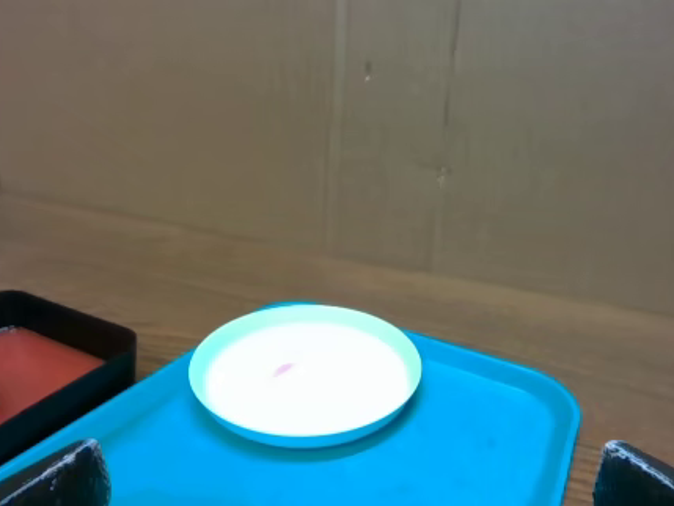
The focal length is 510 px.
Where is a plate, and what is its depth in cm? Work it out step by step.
Pixel: (307, 374)
Endpoints: (189, 376), (421, 376)
Span in the image = 421 − 189 = 232 px
Real span ≈ 18.1 cm
Distance = focal length × real span / span in the image = 510 × 18.1 / 232 = 39.8 cm
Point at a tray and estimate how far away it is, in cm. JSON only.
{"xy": [481, 456], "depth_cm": 34.9}
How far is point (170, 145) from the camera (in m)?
0.733
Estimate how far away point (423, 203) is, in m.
0.615
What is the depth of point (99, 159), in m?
0.796
